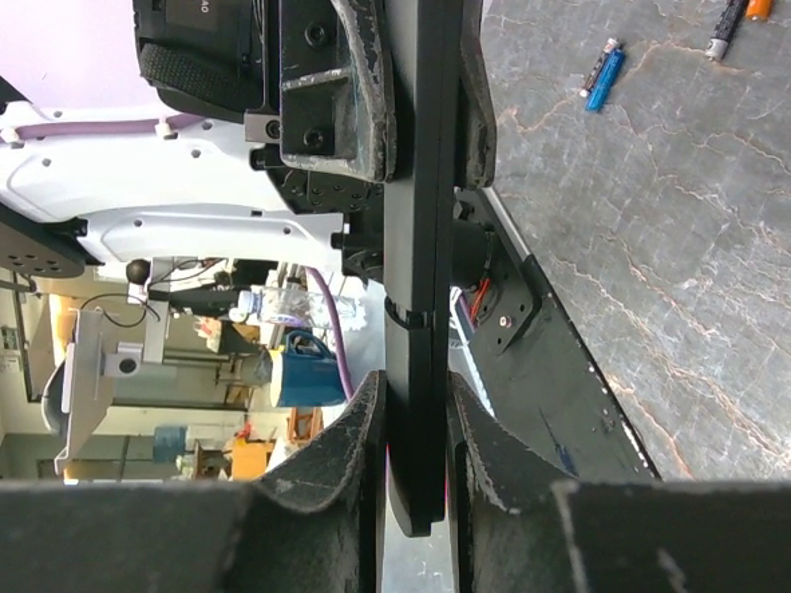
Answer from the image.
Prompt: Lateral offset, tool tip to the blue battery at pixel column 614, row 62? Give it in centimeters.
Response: right 14.1 cm

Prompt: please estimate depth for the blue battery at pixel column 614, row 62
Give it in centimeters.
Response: roughly 36.6 cm

